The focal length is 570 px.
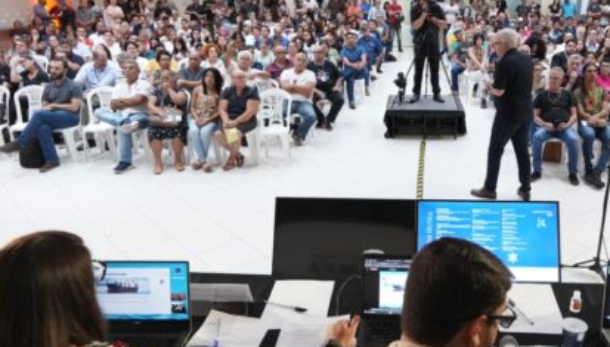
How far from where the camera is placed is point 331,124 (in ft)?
25.7

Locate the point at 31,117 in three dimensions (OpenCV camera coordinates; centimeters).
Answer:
(-289, -60, 676)

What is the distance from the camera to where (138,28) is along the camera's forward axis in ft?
42.5

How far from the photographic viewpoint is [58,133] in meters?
7.55

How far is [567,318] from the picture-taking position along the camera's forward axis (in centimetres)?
199

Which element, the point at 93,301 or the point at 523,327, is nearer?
the point at 93,301

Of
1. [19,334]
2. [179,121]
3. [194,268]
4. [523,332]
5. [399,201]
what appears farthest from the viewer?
[179,121]

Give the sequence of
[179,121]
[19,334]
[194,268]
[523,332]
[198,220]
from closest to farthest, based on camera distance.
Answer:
[19,334] → [523,332] → [194,268] → [198,220] → [179,121]

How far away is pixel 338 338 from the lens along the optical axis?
1675 millimetres

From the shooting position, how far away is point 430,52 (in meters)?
7.50

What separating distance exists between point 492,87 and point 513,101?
8.7 inches

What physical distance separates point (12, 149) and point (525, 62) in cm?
591

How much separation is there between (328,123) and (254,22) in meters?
5.79

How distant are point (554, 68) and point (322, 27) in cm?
667

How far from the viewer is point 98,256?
14.5 ft

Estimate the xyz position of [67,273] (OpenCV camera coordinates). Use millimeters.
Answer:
(-521, 227, 1375)

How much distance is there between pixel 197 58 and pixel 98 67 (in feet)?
4.36

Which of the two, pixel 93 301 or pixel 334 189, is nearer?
pixel 93 301

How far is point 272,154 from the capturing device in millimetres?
6790

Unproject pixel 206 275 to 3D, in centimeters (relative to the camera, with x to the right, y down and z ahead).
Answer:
(-40, 44, 251)

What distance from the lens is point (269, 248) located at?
442 cm

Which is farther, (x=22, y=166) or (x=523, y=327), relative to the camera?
(x=22, y=166)

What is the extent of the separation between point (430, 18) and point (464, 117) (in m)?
1.32
